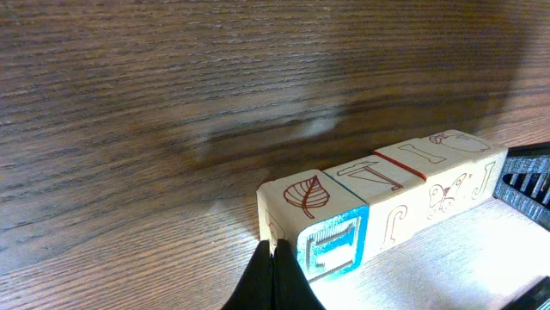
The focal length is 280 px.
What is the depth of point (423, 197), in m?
0.111
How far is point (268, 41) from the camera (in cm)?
9.1
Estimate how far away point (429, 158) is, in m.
0.123
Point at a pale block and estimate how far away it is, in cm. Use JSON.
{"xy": [312, 214], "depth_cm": 9.2}
